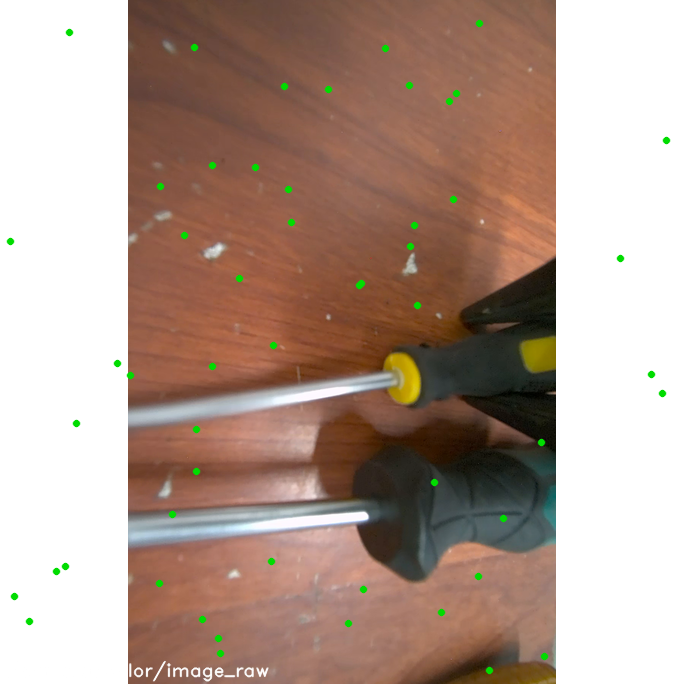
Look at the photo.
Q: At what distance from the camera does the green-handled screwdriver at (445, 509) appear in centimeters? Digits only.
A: 5.7
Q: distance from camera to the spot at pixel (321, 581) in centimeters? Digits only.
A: 6.8
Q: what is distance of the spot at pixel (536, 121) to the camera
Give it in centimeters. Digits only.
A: 11.5
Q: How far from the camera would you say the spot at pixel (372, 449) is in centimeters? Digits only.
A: 7.5
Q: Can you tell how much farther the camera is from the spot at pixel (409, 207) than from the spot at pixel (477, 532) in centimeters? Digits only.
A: 2.4
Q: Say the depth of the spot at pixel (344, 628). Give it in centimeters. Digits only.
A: 7.0
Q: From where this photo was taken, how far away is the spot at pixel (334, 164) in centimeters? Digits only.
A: 7.6
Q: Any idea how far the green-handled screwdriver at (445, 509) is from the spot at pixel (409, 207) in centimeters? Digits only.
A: 8.7
